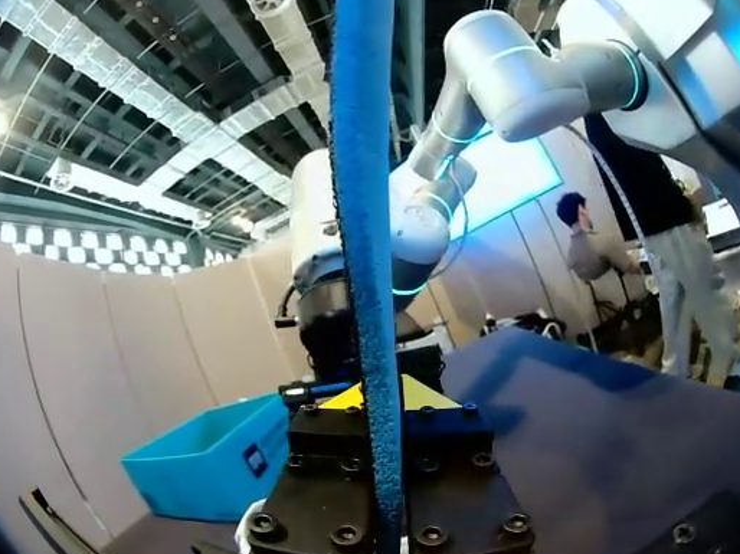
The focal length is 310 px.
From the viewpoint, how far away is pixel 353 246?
0.051m

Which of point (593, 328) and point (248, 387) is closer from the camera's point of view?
point (593, 328)

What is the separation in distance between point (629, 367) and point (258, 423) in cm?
66.1

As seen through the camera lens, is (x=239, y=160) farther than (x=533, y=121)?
Yes

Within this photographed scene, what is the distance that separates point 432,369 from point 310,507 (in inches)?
7.62

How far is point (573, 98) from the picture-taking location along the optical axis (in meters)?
0.269

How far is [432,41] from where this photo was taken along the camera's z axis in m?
4.323

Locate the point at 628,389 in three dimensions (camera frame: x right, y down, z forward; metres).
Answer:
(0.347, 0.162, 0.282)

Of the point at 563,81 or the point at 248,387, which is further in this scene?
the point at 248,387

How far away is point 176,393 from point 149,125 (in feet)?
15.765

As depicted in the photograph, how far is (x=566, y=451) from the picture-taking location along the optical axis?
26.1 cm

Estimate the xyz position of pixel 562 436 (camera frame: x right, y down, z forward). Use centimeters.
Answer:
(23.8, 20.9, 29.1)

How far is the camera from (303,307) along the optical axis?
204 mm

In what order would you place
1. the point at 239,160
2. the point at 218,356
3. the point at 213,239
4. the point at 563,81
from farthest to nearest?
the point at 213,239 → the point at 239,160 → the point at 218,356 → the point at 563,81

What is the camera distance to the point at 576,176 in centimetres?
190.0

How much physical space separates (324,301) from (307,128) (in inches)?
250.85

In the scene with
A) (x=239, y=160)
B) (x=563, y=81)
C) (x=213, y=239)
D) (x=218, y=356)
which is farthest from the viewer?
(x=213, y=239)

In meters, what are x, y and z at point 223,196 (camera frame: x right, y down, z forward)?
(-3.574, -1.895, 6.607)

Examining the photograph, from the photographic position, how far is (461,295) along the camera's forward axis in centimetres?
216.1

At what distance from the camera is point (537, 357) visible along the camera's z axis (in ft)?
1.888

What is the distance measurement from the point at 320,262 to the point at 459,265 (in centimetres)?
198.7

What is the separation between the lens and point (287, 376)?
2.730 metres

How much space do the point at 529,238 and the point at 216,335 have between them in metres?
2.615
